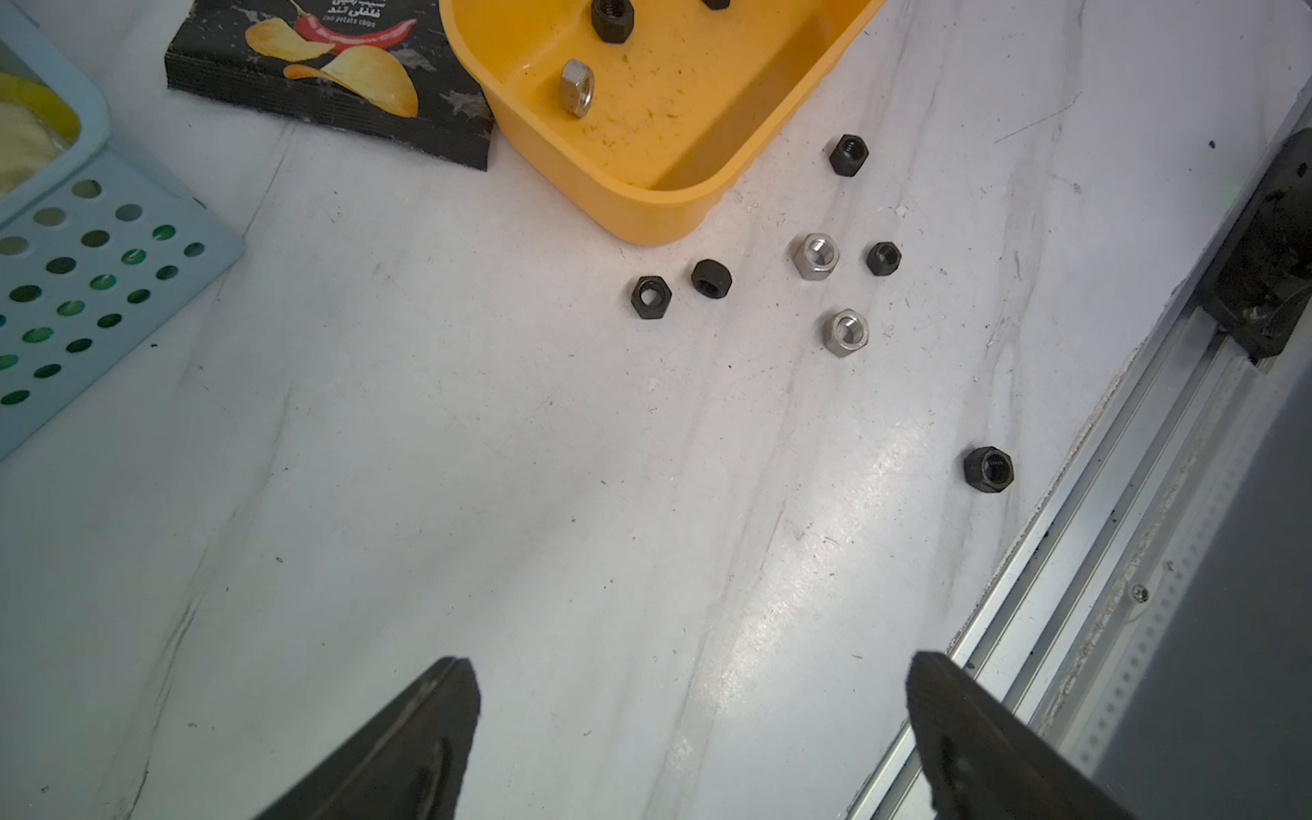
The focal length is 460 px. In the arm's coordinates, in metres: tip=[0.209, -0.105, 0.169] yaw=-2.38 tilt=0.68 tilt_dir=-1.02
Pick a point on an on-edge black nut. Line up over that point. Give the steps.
On-edge black nut: at (713, 280)
Spot straight below the gripper: (625, 569)
Gap right in the image ≈ 0.046 m
Gap up in the image ≈ 0.148 m
Image right, in the arm's axes = (cos(yaw), sin(yaw)) = (cos(-2.38), sin(-2.38)) = (-0.724, -0.690)
Image up, in the arm's axes = (-sin(yaw), cos(yaw)) = (0.690, -0.724)
Move = gap right × image right + gap up × image up = 0.046 × (-0.724, -0.690) + 0.148 × (0.690, -0.724) = (0.069, -0.139) m
Target = tip + move = (0.209, -0.105) + (0.069, -0.139) = (0.278, -0.244) m
Length of the move = √(0.069² + (-0.139)²) = 0.155 m
Lined up before the move (within 0.02 m)? 0.155 ≥ 0.02, so no
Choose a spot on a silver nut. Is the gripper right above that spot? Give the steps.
Silver nut: at (817, 251)
Spot straight below the gripper: (625, 569)
Gap right in the image ≈ 0.118 m
Gap up in the image ≈ 0.179 m
Image right, in the arm's axes = (cos(yaw), sin(yaw)) = (cos(-2.38), sin(-2.38)) = (-0.724, -0.690)
Image up, in the arm's axes = (-sin(yaw), cos(yaw)) = (0.690, -0.724)
Move = gap right × image right + gap up × image up = 0.118 × (-0.724, -0.690) + 0.179 × (0.690, -0.724) = (0.038, -0.211) m
Target = tip + move = (0.209, -0.105) + (0.038, -0.211) = (0.247, -0.316) m
Length of the move = √(0.038² + (-0.211)²) = 0.214 m
Lined up (within 0.02 m)? 0.214 ≥ 0.02, so no
